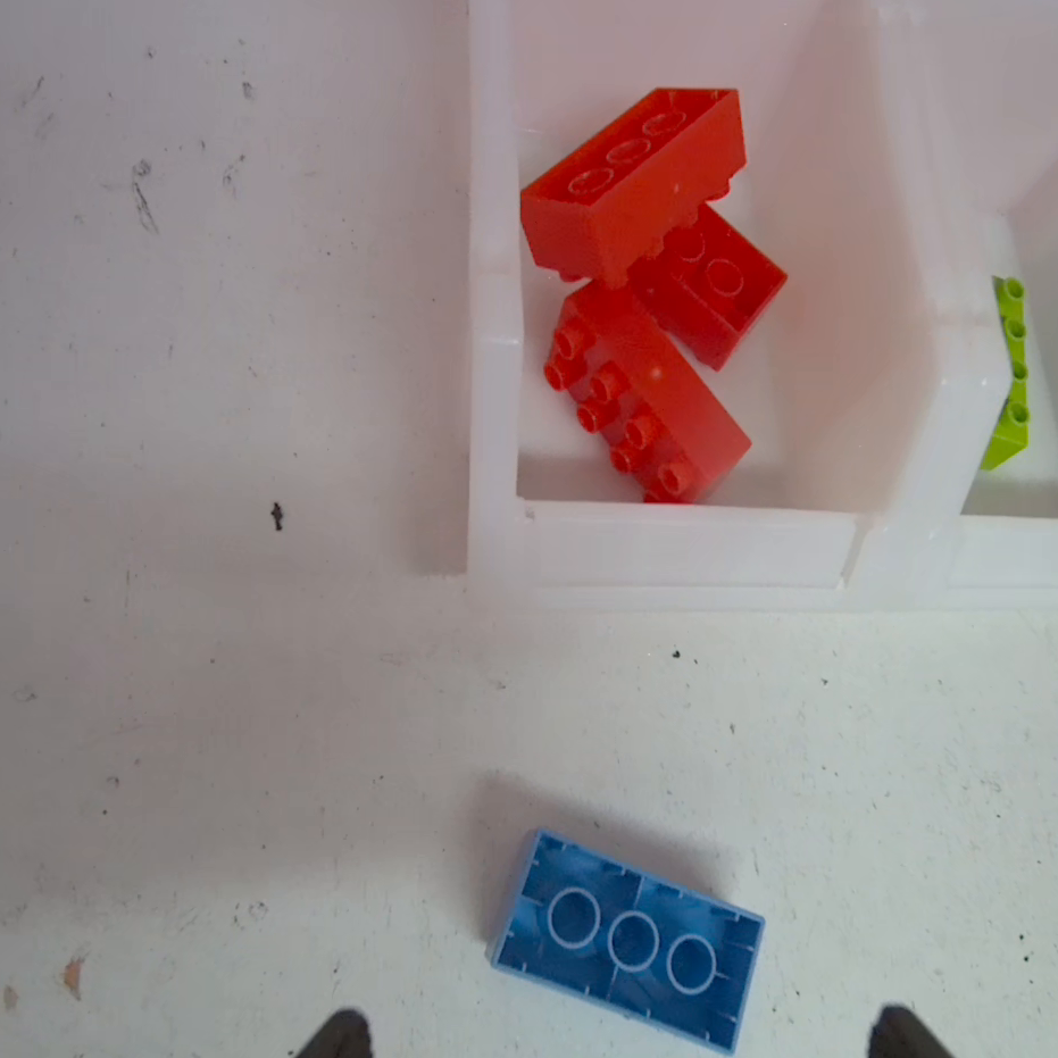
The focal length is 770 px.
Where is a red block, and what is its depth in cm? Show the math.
Pixel: (656, 164)
Endpoints: (538, 263), (739, 109)
Span in pixels = sqrt((739 - 538)^2 + (263 - 109)^2) = 253 px
Actual span ≈ 7.0 cm
Distance from the camera = focal length * actual span / span in pixels = 770 * 7.0 / 253 = 21.3 cm
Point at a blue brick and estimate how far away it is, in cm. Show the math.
Pixel: (610, 935)
Endpoints: (516, 897), (748, 984)
Span in pixels = sqrt((748 - 516)^2 + (984 - 897)^2) = 248 px
Actual span ≈ 6.3 cm
Distance from the camera = focal length * actual span / span in pixels = 770 * 6.3 / 248 = 19.6 cm
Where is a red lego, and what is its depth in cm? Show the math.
Pixel: (649, 405)
Endpoints: (565, 303), (709, 489)
Span in pixels = sqrt((709 - 565)^2 + (489 - 303)^2) = 235 px
Actual span ≈ 6.4 cm
Distance from the camera = focal length * actual span / span in pixels = 770 * 6.4 / 235 = 21.0 cm
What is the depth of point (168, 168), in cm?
23.1
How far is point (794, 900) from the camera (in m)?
0.225
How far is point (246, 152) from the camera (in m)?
0.239
